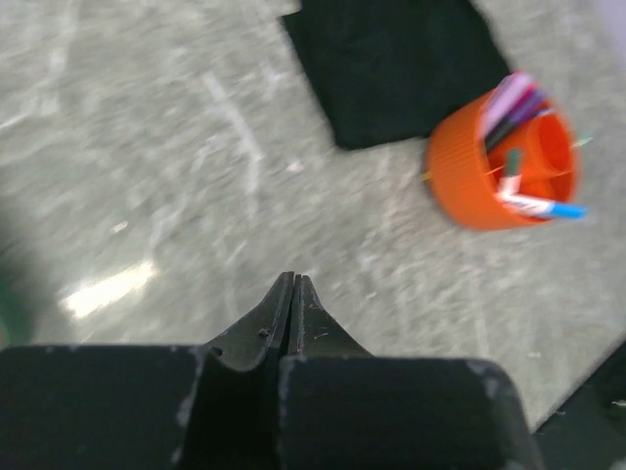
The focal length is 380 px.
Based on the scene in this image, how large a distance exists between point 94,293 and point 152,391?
34.0 cm

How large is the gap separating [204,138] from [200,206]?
0.220ft

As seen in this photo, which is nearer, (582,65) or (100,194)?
(100,194)

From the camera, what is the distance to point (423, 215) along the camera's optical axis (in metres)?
0.449

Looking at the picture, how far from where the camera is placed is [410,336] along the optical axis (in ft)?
1.391

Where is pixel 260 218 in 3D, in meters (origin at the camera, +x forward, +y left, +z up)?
(0.381, 0.051, 0.019)

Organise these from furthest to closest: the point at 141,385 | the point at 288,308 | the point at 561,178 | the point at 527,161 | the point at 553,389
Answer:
the point at 553,389
the point at 561,178
the point at 527,161
the point at 288,308
the point at 141,385

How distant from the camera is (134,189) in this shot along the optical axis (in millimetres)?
344

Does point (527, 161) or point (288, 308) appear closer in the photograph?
point (288, 308)

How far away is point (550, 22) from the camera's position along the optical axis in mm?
570

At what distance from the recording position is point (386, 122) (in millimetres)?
414

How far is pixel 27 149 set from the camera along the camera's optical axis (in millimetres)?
318

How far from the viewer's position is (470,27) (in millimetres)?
477

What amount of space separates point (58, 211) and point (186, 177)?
0.110 metres

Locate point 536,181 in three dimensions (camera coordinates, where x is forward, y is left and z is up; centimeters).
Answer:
(38.1, -22.5, 5.6)

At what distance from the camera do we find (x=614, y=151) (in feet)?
1.926

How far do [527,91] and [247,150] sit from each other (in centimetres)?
27.3

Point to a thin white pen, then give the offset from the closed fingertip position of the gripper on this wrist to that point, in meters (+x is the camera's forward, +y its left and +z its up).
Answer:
(541, 206), offset (0.226, -0.233, 0.049)
